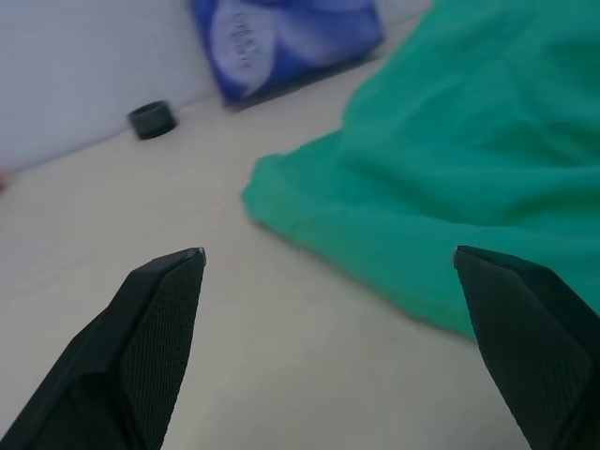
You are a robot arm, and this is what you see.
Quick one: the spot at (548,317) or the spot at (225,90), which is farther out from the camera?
the spot at (225,90)

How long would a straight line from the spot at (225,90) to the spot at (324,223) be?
0.354 m

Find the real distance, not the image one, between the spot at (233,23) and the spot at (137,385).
0.507 m

